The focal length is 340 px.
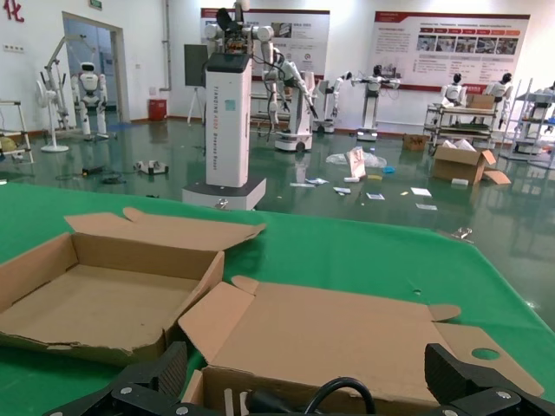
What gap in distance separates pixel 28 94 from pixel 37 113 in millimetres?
296

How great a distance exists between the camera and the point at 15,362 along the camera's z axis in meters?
0.343

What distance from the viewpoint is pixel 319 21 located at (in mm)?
6450

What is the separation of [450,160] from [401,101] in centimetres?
253.3

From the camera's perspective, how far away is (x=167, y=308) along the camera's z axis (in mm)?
442

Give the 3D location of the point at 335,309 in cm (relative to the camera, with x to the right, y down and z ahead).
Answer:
(7.1, 12.7, 43.1)

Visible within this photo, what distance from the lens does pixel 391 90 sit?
21.421 ft

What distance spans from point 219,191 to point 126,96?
4.907 meters

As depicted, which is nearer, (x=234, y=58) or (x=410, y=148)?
(x=234, y=58)

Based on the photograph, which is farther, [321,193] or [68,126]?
[68,126]

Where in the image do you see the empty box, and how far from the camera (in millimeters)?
(95, 299), 448 millimeters

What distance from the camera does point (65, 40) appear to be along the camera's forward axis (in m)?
5.174

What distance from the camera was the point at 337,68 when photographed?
6.637 metres

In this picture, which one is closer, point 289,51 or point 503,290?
point 503,290

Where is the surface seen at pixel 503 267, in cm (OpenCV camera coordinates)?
(154.6, 39.7, 232.2)

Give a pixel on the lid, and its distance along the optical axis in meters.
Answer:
(347, 325), 0.393 meters

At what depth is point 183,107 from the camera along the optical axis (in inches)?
282.18

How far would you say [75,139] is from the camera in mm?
5527

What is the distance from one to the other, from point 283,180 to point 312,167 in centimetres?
83.0
